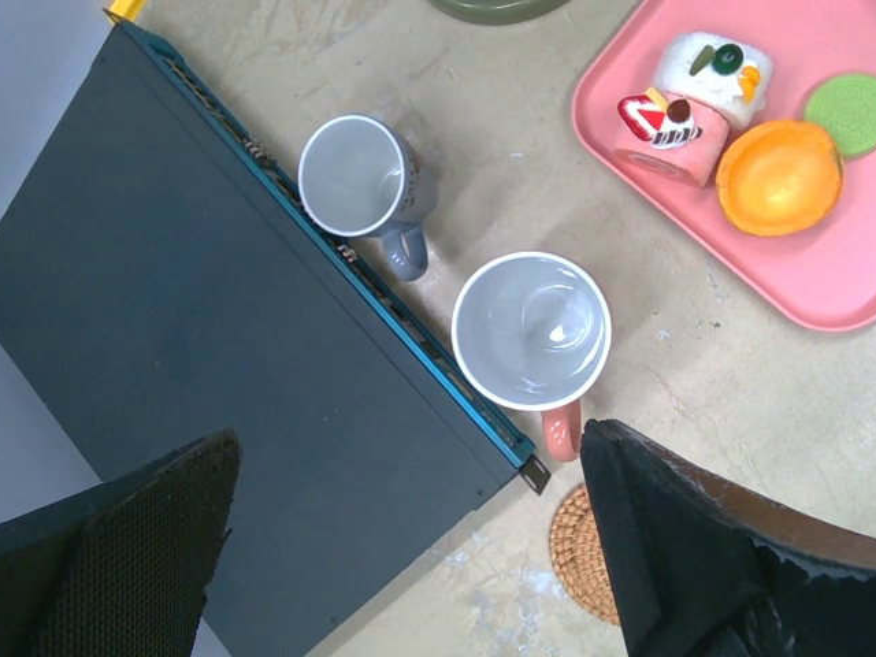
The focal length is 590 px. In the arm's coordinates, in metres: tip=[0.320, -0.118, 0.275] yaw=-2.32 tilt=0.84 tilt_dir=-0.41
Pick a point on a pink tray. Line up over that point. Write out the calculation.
Pink tray: at (835, 273)
Spot straight below the gripper: (556, 362)
Error right in the image ≈ 0.149 m
Error up in the image ≈ 0.051 m
Image right, in the arm's axes = (cos(yaw), sin(yaw)) = (cos(-2.32), sin(-2.32)) = (-0.681, -0.732)
Image up, in the arm's axes = (-sin(yaw), cos(yaw)) = (0.732, -0.681)
Move = error right × image right + error up × image up = 0.149 × (-0.681, -0.732) + 0.051 × (0.732, -0.681) = (-0.064, -0.144) m
Target = tip + move = (0.320, -0.118) + (-0.064, -0.144) = (0.256, -0.262) m
Length of the move = √((-0.064)² + (-0.144)²) = 0.158 m
Lined up already (within 0.02 m)? 0.158 ≥ 0.02, so no
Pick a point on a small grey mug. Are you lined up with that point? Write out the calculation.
Small grey mug: at (367, 188)
Spot straight below the gripper: (556, 362)
Error right in the image ≈ -0.114 m
Error up in the image ≈ 0.102 m
Image right, in the arm's axes = (cos(yaw), sin(yaw)) = (cos(-2.32), sin(-2.32)) = (-0.681, -0.732)
Image up, in the arm's axes = (-sin(yaw), cos(yaw)) = (0.732, -0.681)
Move = error right × image right + error up × image up = -0.114 × (-0.681, -0.732) + 0.102 × (0.732, -0.681) = (0.152, 0.014) m
Target = tip + move = (0.320, -0.118) + (0.152, 0.014) = (0.472, -0.104) m
Length of the move = √(0.152² + 0.014²) = 0.153 m
Lined up (within 0.02 m)? 0.153 ≥ 0.02, so no
